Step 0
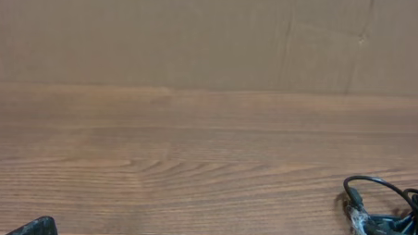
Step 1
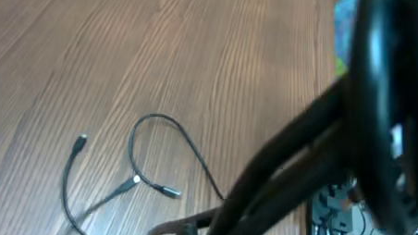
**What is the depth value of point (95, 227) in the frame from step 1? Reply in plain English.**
The estimated depth of point (95, 227) in the frame from step 1 from the camera is 0.417 meters.

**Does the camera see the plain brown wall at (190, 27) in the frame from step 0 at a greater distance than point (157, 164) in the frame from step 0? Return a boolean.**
True

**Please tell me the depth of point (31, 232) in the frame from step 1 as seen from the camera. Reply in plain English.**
The depth of point (31, 232) in the frame from step 1 is 0.397 meters.

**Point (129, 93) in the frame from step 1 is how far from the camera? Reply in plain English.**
The distance from the camera to point (129, 93) in the frame from step 1 is 0.547 meters.

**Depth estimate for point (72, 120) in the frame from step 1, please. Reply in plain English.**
Measured from the camera, point (72, 120) in the frame from step 1 is 0.496 meters away.

